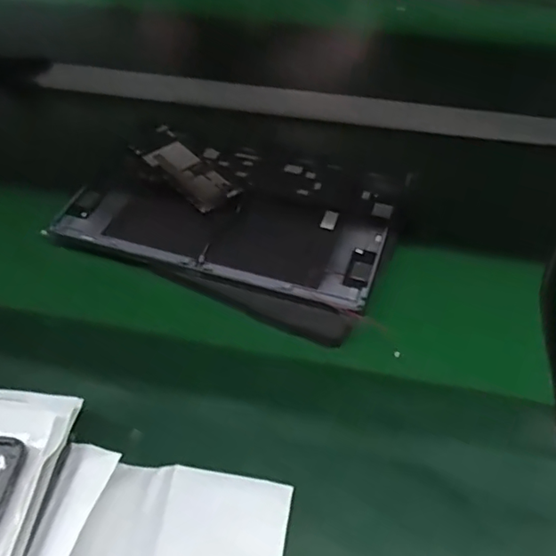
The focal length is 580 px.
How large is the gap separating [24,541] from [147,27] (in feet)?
3.305

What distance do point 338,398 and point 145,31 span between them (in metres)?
0.952

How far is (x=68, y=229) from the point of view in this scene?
0.450 metres

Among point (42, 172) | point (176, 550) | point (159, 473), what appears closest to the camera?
point (176, 550)

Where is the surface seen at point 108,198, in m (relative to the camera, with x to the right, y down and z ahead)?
(-0.142, -0.066, 0.483)

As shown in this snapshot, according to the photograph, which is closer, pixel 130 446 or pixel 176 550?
pixel 176 550

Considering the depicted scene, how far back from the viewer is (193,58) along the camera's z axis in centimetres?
114.4

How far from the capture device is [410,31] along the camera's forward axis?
0.984 m

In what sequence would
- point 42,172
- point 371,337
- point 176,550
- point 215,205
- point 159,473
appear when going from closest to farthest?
point 176,550
point 159,473
point 371,337
point 215,205
point 42,172

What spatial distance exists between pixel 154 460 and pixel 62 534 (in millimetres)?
65

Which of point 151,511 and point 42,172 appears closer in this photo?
point 151,511

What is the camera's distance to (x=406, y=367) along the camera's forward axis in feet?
1.286

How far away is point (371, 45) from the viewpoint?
3.284ft

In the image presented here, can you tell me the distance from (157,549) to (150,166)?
31.9cm

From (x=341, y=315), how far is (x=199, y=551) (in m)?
0.172

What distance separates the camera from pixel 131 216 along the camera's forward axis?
469mm

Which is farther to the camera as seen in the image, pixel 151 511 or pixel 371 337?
pixel 371 337

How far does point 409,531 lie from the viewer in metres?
0.305

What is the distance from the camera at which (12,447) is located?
0.984 feet

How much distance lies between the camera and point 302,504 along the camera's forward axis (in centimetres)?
31.1

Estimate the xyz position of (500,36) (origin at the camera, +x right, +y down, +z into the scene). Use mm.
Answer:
(370, -402, 956)

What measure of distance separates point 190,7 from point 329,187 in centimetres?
79.0

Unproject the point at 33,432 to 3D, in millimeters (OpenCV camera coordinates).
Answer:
(-133, 84, 317)
